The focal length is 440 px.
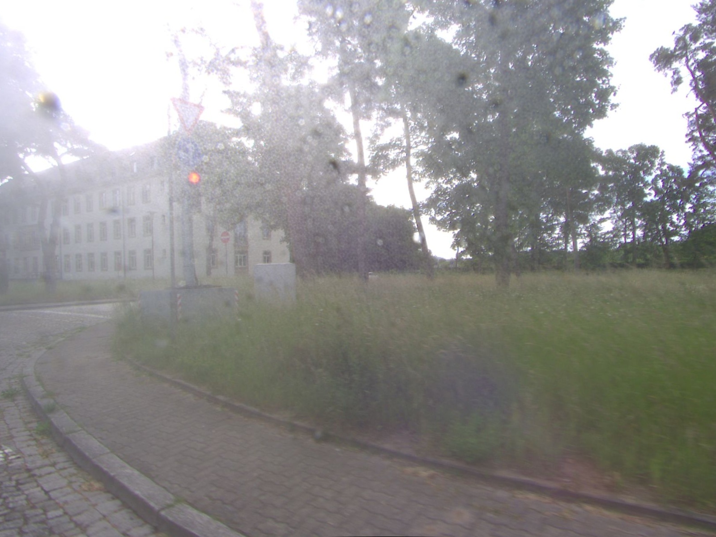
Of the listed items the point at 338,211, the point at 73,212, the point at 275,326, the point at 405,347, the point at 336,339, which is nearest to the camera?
the point at 336,339

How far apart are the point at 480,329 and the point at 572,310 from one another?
927 millimetres

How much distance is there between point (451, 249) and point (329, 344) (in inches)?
675

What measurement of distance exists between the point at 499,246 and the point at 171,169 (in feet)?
44.5

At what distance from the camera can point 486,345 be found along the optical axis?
3.90 meters

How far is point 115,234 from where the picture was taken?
5350cm

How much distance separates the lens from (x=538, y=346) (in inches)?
139

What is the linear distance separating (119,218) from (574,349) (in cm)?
5795

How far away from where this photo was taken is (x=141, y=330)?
342 inches

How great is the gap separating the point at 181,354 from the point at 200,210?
3.84m

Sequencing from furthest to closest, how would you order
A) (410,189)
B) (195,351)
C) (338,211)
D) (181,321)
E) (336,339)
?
(410,189), (338,211), (181,321), (195,351), (336,339)

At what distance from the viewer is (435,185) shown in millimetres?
20259

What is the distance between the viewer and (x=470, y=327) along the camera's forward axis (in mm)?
4222

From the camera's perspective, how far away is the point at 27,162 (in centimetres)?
2447

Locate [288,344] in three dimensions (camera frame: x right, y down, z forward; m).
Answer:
(-0.80, 0.85, 5.16)

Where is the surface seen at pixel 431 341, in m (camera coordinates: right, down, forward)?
(0.67, 0.63, 3.93)

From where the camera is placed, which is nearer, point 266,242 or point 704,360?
point 704,360

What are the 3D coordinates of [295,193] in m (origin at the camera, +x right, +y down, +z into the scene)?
(-1.79, -2.08, 12.89)

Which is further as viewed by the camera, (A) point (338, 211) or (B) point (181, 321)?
(A) point (338, 211)

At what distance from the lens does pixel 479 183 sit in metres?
19.6

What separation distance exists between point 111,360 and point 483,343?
264 inches

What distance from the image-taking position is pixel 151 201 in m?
49.5

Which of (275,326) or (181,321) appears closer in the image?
(275,326)
